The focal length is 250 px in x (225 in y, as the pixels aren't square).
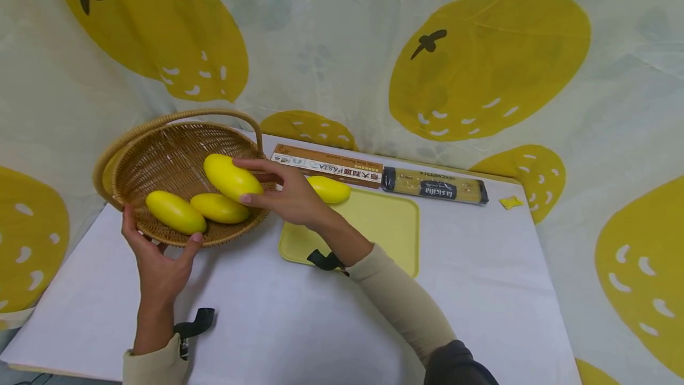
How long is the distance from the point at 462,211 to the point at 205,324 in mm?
604

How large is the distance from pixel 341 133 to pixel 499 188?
461 mm

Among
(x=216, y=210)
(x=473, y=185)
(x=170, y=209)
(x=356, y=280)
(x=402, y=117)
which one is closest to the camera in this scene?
(x=356, y=280)

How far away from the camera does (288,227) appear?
54.5cm

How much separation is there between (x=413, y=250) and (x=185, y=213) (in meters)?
0.475

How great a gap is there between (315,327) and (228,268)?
0.214 m

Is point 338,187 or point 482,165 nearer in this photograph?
point 338,187

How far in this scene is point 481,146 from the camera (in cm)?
62.7

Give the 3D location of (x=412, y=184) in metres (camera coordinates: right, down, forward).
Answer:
(0.190, -0.019, 0.624)

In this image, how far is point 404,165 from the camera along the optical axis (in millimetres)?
672

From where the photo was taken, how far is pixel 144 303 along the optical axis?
0.369 meters

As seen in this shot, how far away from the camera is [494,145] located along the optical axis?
62.2cm

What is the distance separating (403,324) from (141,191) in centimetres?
54.2

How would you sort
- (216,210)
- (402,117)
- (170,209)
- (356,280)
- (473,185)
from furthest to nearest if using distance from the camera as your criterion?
(473,185), (402,117), (216,210), (170,209), (356,280)

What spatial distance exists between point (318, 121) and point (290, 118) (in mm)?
71

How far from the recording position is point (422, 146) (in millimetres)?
653

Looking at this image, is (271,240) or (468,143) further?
(468,143)

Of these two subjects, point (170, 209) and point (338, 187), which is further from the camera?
point (338, 187)

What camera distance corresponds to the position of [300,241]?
531 mm

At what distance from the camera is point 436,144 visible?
63.9cm

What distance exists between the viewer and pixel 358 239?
36.2 cm

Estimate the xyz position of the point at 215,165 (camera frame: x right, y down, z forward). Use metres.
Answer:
(-0.192, -0.045, 0.398)

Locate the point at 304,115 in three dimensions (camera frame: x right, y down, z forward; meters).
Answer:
(-0.077, -0.206, 0.609)
